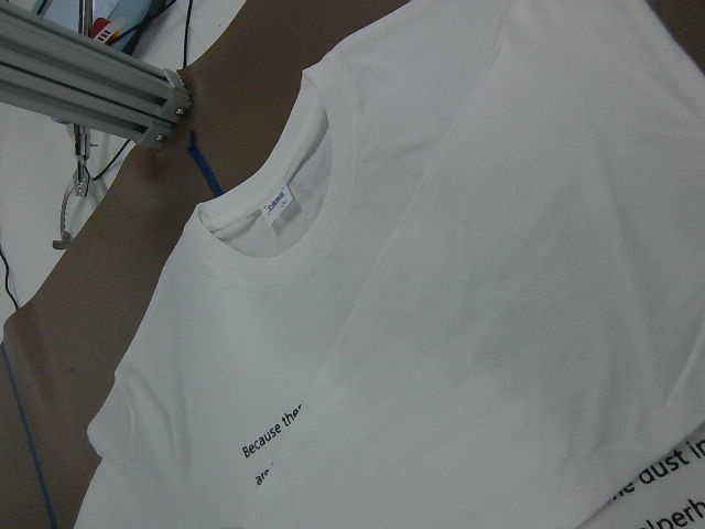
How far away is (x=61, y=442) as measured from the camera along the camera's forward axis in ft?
1.80

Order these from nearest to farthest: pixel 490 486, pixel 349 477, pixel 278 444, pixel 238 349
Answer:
pixel 490 486 < pixel 349 477 < pixel 278 444 < pixel 238 349

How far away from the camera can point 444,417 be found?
313mm

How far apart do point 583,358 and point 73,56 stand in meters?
0.40

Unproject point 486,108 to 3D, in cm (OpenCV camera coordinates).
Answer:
(8.1, -9.4, 31.0)

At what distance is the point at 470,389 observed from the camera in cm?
30.5

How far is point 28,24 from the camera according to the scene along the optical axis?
34.5cm

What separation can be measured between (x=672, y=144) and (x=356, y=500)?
0.931ft

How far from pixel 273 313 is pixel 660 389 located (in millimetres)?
259

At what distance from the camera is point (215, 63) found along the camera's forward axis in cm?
44.5

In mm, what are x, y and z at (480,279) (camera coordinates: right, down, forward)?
(76, 10, 306)

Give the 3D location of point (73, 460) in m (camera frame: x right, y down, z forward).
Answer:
(-0.295, 0.208, 0.534)

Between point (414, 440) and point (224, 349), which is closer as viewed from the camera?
point (414, 440)

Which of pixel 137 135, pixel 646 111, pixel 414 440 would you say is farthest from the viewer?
pixel 137 135

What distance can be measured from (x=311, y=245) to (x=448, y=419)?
0.514 feet

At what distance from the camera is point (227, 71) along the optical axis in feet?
1.44

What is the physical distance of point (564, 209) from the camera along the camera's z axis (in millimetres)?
281

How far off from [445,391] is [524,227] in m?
0.11

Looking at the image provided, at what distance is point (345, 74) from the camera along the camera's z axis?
1.218 ft

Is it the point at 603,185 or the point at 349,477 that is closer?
the point at 603,185

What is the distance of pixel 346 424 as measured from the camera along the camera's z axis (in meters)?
0.35

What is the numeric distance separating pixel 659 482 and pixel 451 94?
0.24 meters
